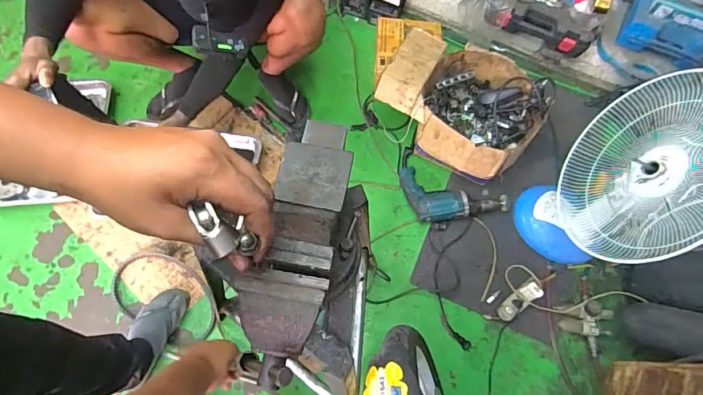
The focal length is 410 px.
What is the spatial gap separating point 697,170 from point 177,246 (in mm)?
1280

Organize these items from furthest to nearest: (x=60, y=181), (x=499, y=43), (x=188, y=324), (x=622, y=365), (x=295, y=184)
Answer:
(x=499, y=43) → (x=188, y=324) → (x=622, y=365) → (x=295, y=184) → (x=60, y=181)

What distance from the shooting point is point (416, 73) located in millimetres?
1264

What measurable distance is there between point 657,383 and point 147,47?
4.726ft

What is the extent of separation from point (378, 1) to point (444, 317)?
45.09 inches

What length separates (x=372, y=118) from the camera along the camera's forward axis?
1436 mm

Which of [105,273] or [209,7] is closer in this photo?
[209,7]

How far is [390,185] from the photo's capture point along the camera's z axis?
1347 mm

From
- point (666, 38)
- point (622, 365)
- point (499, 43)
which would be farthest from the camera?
point (499, 43)

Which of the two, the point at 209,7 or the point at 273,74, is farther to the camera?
the point at 273,74

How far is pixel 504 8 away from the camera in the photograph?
4.549ft

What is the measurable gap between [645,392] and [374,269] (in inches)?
25.76

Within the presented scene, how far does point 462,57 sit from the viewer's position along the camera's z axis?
133.2cm

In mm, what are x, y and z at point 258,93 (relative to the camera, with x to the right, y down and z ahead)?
(-325, -360, 1436)

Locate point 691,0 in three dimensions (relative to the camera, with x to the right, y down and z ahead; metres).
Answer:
(1.046, -0.607, 1.271)

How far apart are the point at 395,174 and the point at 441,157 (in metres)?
0.166

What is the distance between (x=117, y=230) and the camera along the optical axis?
1.215 meters

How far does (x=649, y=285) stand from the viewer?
1.019 meters

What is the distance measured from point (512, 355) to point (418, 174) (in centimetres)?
60.1

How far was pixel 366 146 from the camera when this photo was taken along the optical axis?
1402mm

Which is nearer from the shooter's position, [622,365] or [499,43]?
[622,365]

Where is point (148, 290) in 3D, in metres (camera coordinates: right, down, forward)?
(-0.570, 0.261, 1.161)

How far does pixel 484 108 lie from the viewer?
1.327 m
